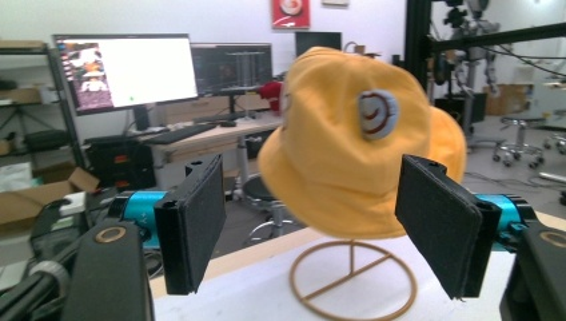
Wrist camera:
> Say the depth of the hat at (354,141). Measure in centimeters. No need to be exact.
24 cm
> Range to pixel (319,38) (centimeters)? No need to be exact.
334 cm
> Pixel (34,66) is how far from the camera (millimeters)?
2346 mm
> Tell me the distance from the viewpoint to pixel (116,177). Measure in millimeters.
2446 mm
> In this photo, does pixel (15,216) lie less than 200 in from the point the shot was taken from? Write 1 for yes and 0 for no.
1
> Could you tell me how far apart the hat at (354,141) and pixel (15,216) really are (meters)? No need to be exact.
2.45 m
